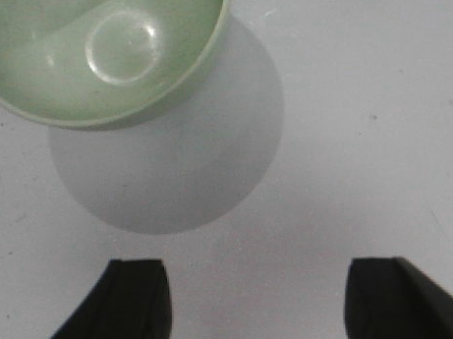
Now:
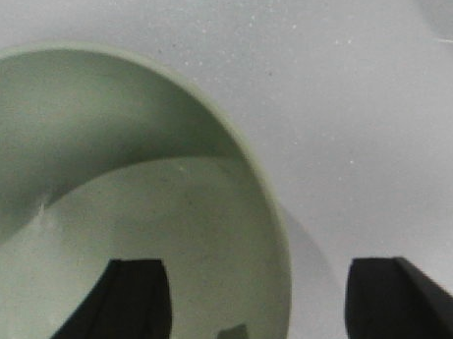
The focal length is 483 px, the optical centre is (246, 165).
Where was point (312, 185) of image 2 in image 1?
[255, 8]
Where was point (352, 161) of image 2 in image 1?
out of view
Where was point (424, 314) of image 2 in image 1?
on the gripper
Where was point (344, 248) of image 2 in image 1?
[276, 44]
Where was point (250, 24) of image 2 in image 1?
out of view
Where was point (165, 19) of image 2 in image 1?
out of view
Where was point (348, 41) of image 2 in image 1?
out of view
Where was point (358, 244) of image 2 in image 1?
[285, 41]
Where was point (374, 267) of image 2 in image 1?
on the gripper
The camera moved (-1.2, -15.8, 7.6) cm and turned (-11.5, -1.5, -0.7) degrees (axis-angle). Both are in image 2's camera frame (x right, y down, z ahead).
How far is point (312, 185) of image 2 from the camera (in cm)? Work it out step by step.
Match in image 1: (255, 8)
Lens distortion: small
Without the rotation = (255, 8) rotated by (11.5, 1.5, 0.7) degrees = (272, -108)
Shift in y = -108 − 185 = -293 px
Pixels from centre = -108 − 165 = -273 px
Depth = (focal length × move down − pixels from centre × move ahead) ÷ shift = (483 × (-15.8) − (-273) × 7.6) ÷ (-293) = (-7631.4 − (-2074.8)) ÷ (-293) = -5556.6 ÷ (-293) = 19.0 cm
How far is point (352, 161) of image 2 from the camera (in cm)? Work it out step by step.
Match in image 1: out of view, so can't triangulate
Depth by eye ≈ 18.8 cm
